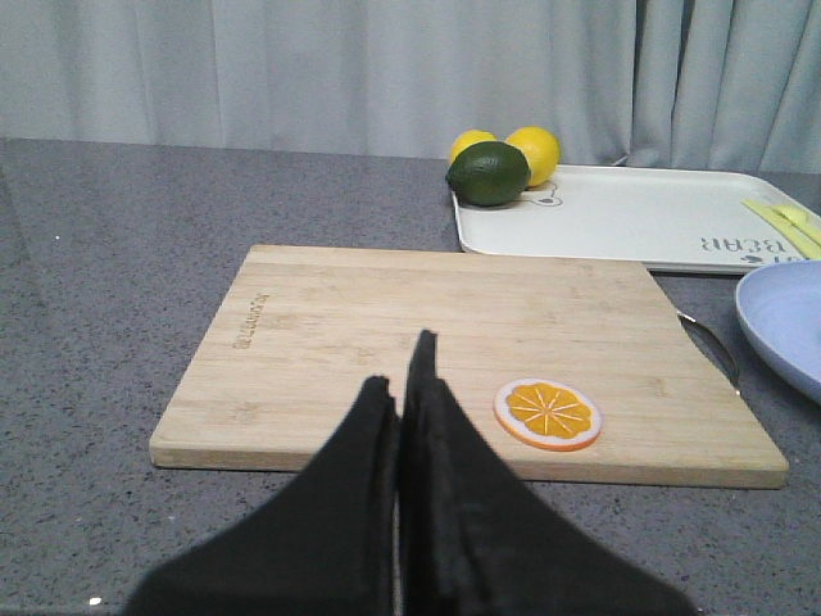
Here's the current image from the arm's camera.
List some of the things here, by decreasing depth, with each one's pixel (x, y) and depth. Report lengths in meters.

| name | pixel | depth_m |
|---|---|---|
| yellow lemon | [470, 137] | 0.714 |
| yellow lemon | [541, 149] | 0.700 |
| white tray | [663, 220] | 0.666 |
| green avocado | [486, 173] | 0.640 |
| light blue bowl | [778, 304] | 0.492 |
| wooden cutting board | [291, 344] | 0.402 |
| orange slice | [543, 413] | 0.347 |

